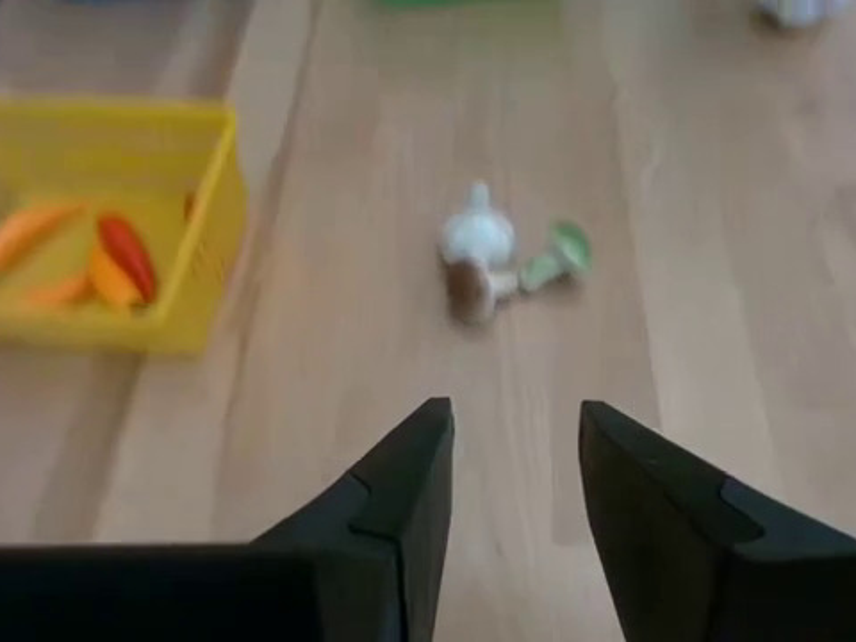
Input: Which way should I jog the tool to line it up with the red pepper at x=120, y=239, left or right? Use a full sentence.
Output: The red pepper at x=120, y=239 lies to the gripper's left.
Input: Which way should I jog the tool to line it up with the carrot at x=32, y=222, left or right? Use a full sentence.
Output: The carrot at x=32, y=222 lies to the gripper's left.
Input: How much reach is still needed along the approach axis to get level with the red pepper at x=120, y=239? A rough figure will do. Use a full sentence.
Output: The red pepper at x=120, y=239 lies ahead of the gripper tips, along the gripper axis, by 18cm.
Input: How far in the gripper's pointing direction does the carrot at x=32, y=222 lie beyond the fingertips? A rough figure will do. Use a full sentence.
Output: The gripper's remaining advance to be level with the carrot at x=32, y=222 is 20cm.
